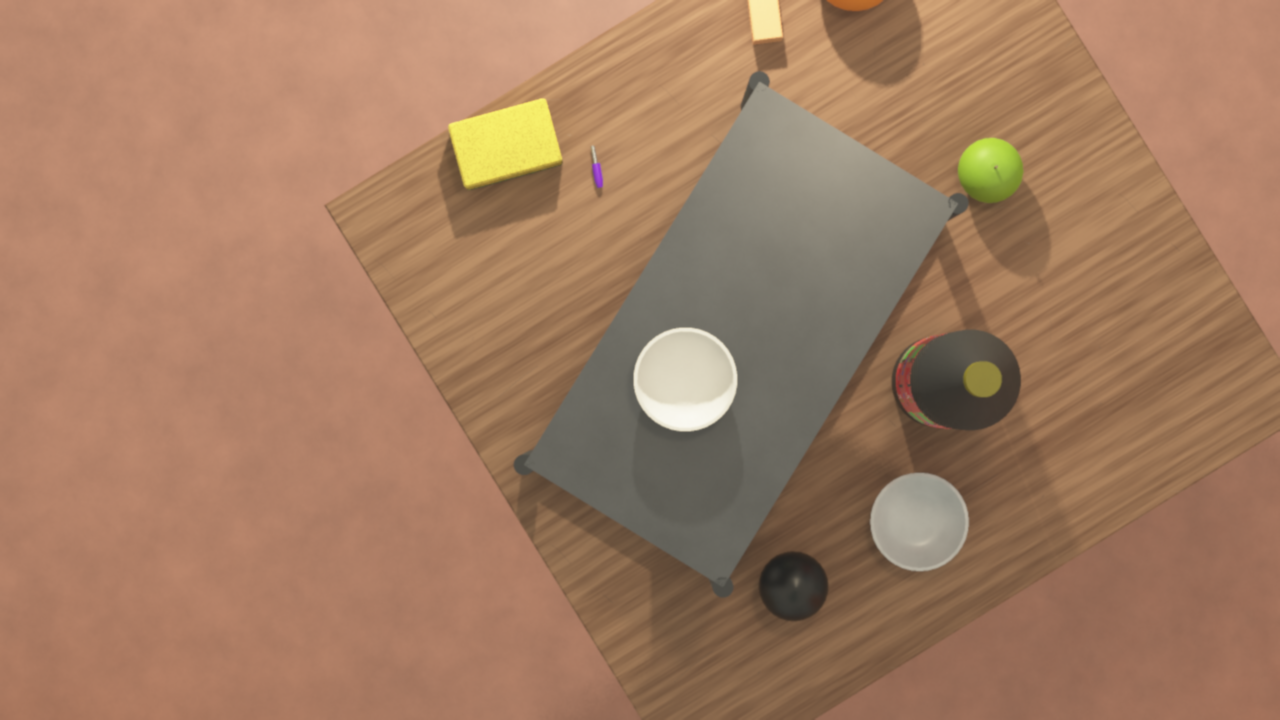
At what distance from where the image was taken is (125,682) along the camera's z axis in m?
3.047

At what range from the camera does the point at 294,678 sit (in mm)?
3047

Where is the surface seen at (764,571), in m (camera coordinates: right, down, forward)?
(0.118, 0.201, 2.232)

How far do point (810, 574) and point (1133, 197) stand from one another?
1.589ft

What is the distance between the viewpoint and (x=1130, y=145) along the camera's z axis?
89.82 inches

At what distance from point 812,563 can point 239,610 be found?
3.538 ft

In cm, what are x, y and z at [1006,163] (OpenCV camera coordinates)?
(34.7, -18.6, 222.6)

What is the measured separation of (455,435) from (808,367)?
103.3 cm

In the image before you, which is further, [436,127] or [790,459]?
[436,127]

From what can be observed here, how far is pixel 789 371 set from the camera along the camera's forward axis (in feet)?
6.891

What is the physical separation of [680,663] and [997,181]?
1.813ft

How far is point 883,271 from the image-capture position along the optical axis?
2102 millimetres

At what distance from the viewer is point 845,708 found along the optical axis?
9.996 ft

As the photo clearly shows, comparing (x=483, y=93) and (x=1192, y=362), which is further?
(x=483, y=93)

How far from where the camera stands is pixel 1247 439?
2277mm

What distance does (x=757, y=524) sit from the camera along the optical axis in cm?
209.8

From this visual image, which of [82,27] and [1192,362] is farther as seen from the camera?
[82,27]
